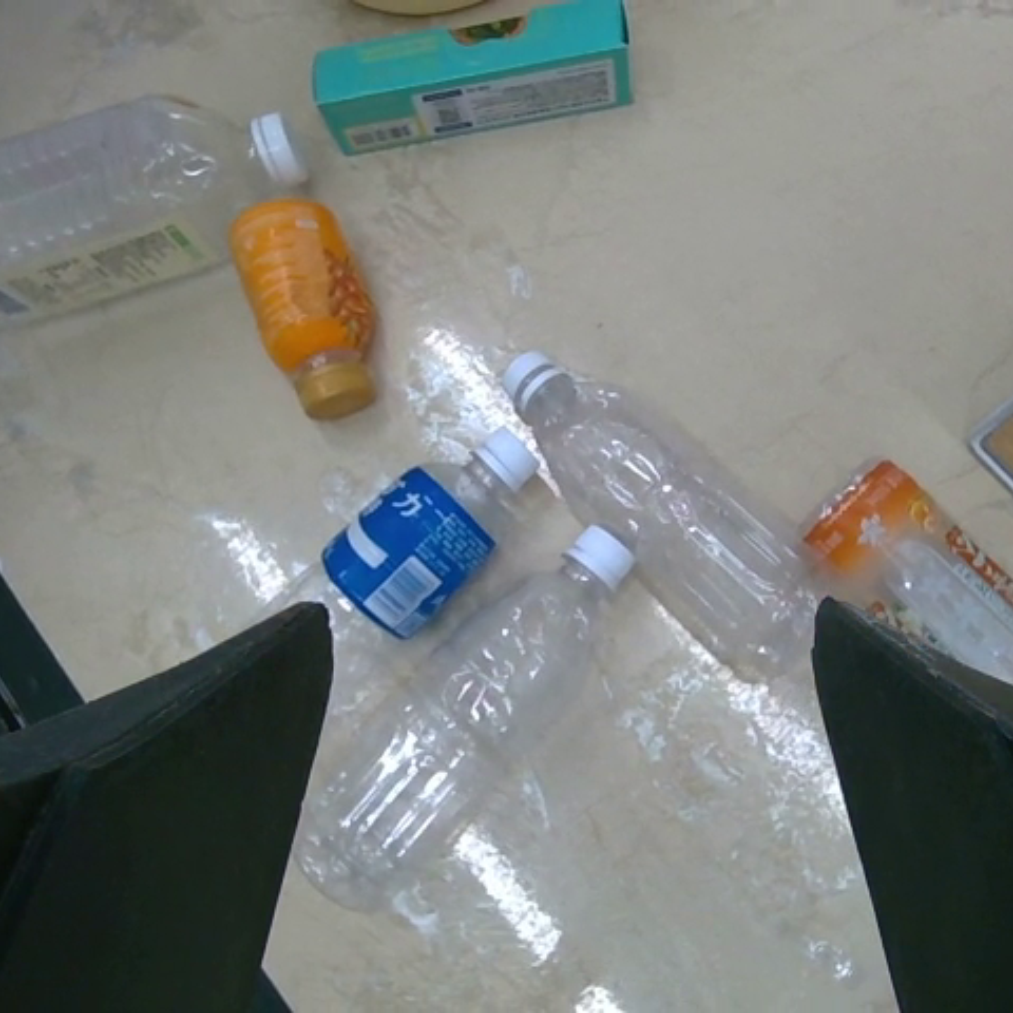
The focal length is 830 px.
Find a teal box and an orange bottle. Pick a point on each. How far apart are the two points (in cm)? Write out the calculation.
Teal box: at (553, 62), depth ~ 47.4 cm
Orange bottle: at (304, 290), depth ~ 44.9 cm
Gap in the image plane ~ 19.3 cm
Depth gap = 47.4 - 44.9 = 2.5 cm
Distance = sqrt(gap in the image plane**2 + depth gap**2) = sqrt(19.3**2 + 2.5**2) = 19.5 cm
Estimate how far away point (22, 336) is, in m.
0.52
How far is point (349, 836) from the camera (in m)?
0.40
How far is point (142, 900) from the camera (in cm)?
8.7
